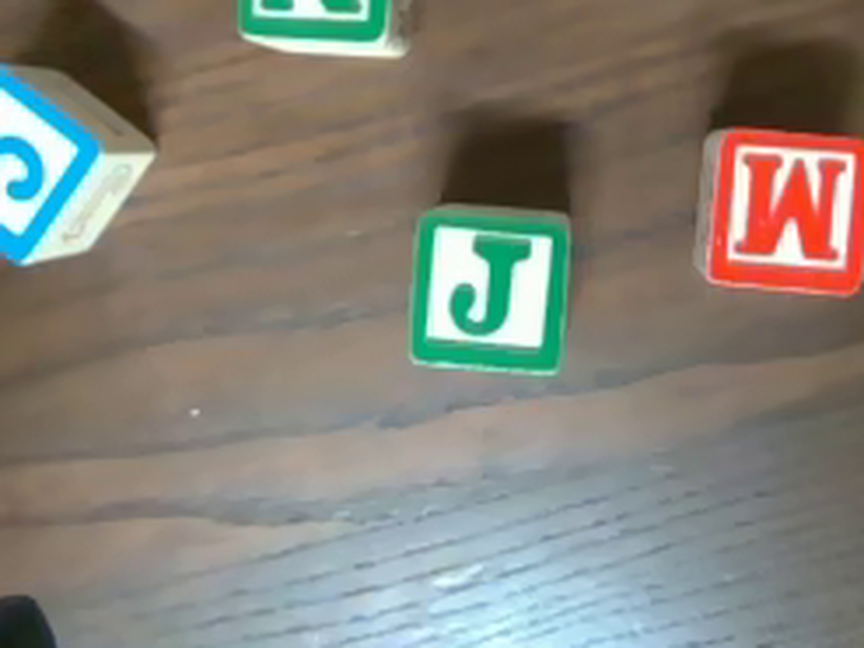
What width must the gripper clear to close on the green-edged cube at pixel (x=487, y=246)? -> Around 3.0 centimetres
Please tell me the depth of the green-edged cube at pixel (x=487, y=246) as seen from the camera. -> Around 22.2 centimetres
